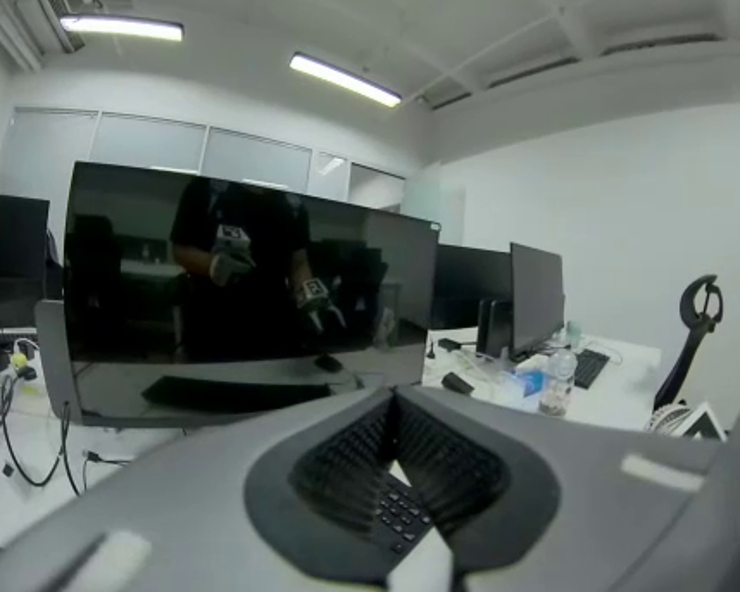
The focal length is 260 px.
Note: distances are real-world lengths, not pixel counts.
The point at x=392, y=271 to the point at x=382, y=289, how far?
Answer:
1.5 in
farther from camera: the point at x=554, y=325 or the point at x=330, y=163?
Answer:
the point at x=330, y=163
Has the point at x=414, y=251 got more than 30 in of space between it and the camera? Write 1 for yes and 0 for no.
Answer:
0
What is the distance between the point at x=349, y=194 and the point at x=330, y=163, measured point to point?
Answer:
17.9 in
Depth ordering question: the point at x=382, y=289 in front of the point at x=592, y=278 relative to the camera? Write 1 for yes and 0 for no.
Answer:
1
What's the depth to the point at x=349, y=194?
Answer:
120.5 in
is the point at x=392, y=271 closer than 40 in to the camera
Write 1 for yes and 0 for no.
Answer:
1
